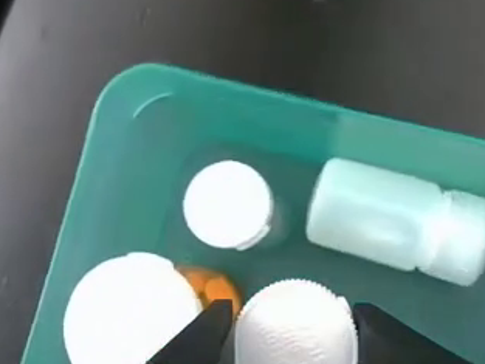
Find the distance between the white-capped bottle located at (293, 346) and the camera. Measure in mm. around 94 mm
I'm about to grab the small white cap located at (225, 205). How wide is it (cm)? around 2.7 cm
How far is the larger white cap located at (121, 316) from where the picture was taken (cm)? around 14.6 cm
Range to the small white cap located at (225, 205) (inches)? around 5.9 in
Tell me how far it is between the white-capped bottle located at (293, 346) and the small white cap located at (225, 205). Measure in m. around 0.064 m
